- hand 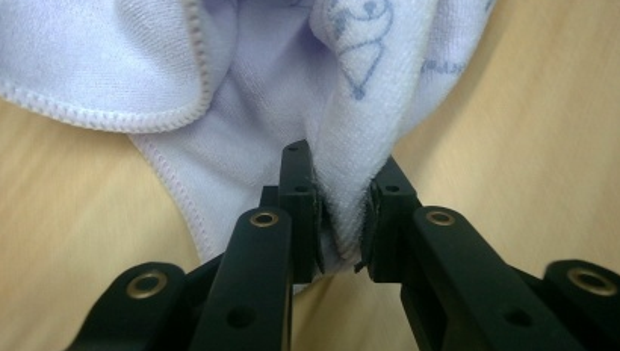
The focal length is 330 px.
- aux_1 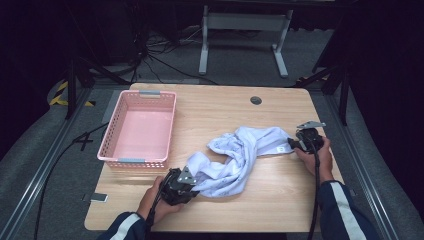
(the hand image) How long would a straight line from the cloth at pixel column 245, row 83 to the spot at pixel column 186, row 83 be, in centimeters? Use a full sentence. The straight-line distance between the cloth at pixel column 245, row 83 and the spot at pixel column 186, row 83 is 2.1 centimeters.
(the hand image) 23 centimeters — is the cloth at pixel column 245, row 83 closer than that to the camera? yes
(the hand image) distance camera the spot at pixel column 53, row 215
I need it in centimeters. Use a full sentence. The spot at pixel column 53, row 215 appears at a camera distance of 10.8 centimeters.
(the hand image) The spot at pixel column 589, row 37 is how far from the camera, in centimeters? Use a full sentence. The spot at pixel column 589, row 37 is at a depth of 14.7 centimeters.
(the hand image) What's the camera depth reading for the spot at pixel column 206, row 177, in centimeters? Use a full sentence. The depth of the spot at pixel column 206, row 177 is 10.5 centimeters.
